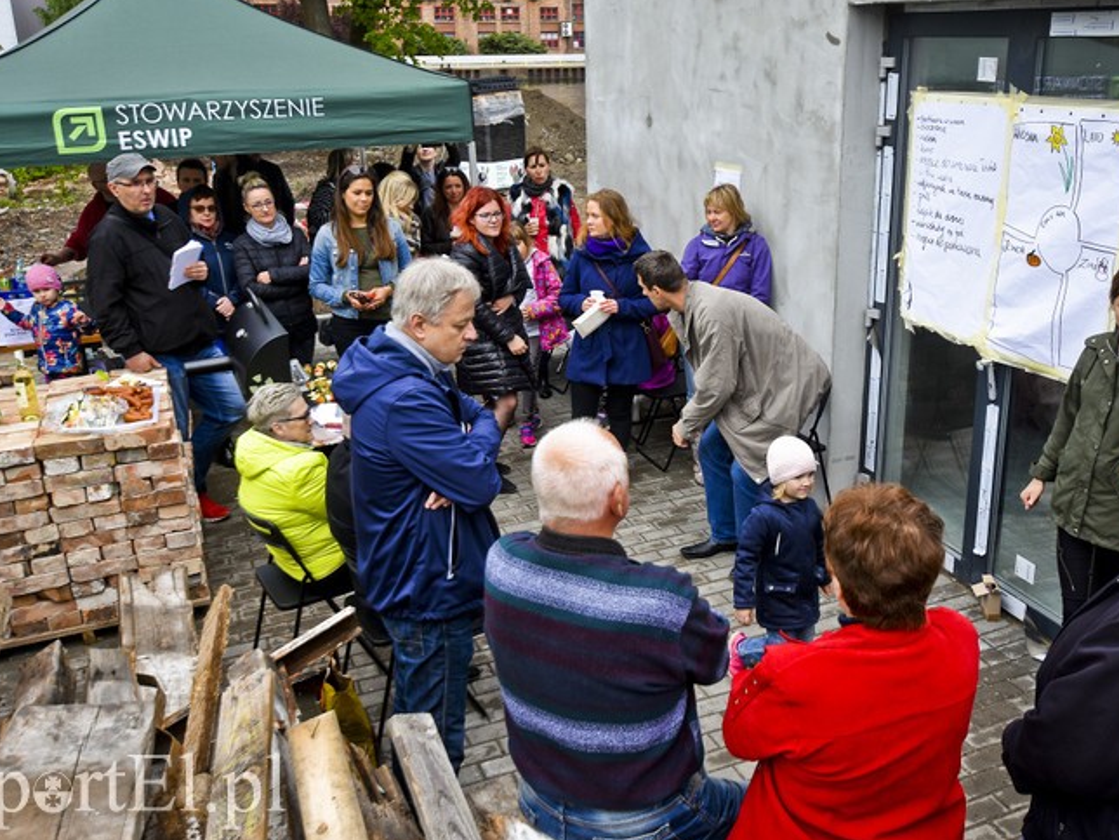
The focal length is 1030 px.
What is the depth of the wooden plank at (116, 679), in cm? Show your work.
Endpoints: (113, 647), (113, 704)
Actual span ≈ 20.3 cm
Span in pixels = 704 − 647 = 57 px
Distance = focal length × actual span ÷ span in pixels = 1030 × 20.3 ÷ 57 = 366.8 cm
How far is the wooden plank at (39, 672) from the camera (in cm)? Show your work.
Endpoints: (55, 640), (55, 704)
Actual span ≈ 21.2 cm
Span in pixels = 704 − 640 = 64 px
Distance = focal length × actual span ÷ span in pixels = 1030 × 21.2 ÷ 64 = 341.2 cm
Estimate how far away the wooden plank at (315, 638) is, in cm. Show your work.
Endpoints: (277, 668), (356, 616)
Actual span ≈ 39.9 cm
Span in pixels = √((356 − 277)² + (668 − 616)²) = 95 px
Distance = focal length × actual span ÷ span in pixels = 1030 × 39.9 ÷ 95 = 432.6 cm
